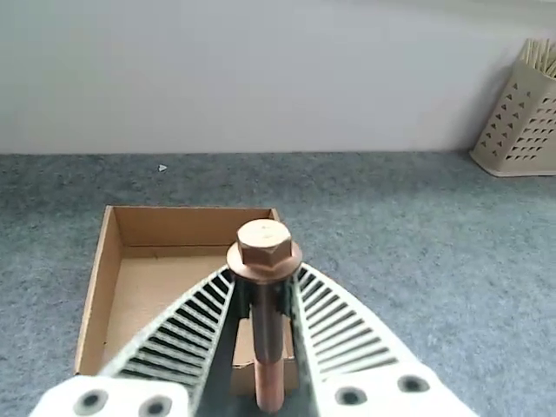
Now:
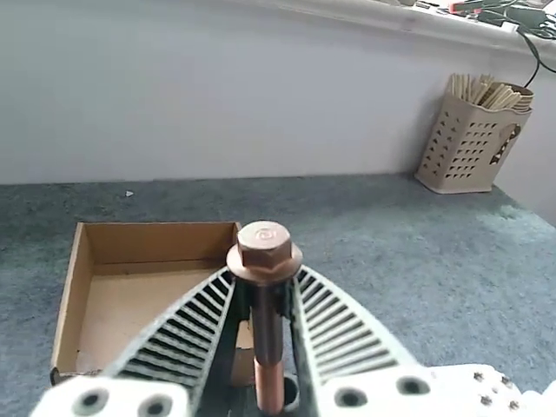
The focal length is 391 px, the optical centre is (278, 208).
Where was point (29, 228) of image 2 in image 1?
[60, 203]
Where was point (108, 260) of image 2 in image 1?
[138, 243]
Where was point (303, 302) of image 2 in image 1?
on the gripper
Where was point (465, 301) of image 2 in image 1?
[518, 306]
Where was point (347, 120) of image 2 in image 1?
[399, 91]
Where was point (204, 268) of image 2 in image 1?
hidden
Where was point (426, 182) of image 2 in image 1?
[483, 163]
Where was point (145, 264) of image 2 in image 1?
[175, 248]
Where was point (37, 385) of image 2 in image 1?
[64, 377]
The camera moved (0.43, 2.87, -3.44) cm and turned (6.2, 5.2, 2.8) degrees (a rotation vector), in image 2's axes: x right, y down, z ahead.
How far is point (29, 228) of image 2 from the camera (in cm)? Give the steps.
Same point in image 1: (60, 203)
Lens distortion: small
With the camera's turn undone = (60, 203) rotated by (-6.2, -5.2, -2.8) degrees = (10, 259)
Parallax in y = 259 − 228 = 31 px
Pixels from centre = 259 − 208 = 51 px
Depth = (focal length × move down − pixels from centre × move ahead) ÷ parallax = (391 × 2.87 − 51 × (-3.44)) ÷ 31 = (1122.17 − (-175.44)) ÷ 31 = 1297.61 ÷ 31 = 41.9 cm
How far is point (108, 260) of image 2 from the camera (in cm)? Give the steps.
Same point in image 1: (138, 243)
Lens distortion: small
With the camera's turn undone = (138, 243) rotated by (-6.2, -5.2, -2.8) degrees = (97, 297)
Parallax in y = 297 − 260 = 37 px
Pixels from centre = 297 − 208 = 89 px
Depth = (focal length × move down − pixels from centre × move ahead) ÷ parallax = (391 × 2.87 − 89 × (-3.44)) ÷ 37 = (1122.17 − (-306.16)) ÷ 37 = 1428.33 ÷ 37 = 38.6 cm
